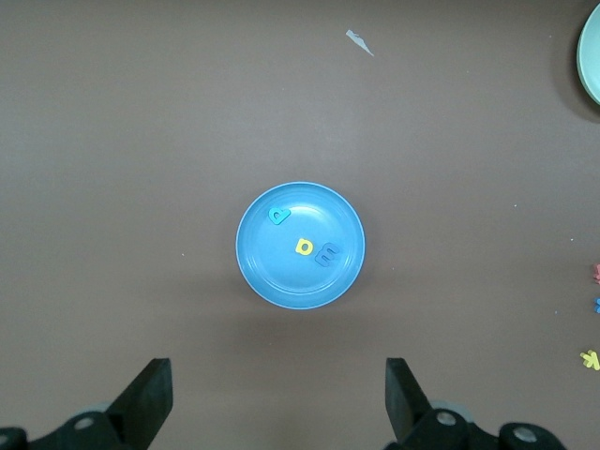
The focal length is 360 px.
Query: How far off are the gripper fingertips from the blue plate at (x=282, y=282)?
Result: 414 mm
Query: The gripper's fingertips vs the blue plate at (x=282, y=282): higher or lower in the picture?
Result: lower
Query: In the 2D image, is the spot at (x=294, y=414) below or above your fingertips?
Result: below
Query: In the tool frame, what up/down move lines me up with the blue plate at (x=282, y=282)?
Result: down: 59 mm
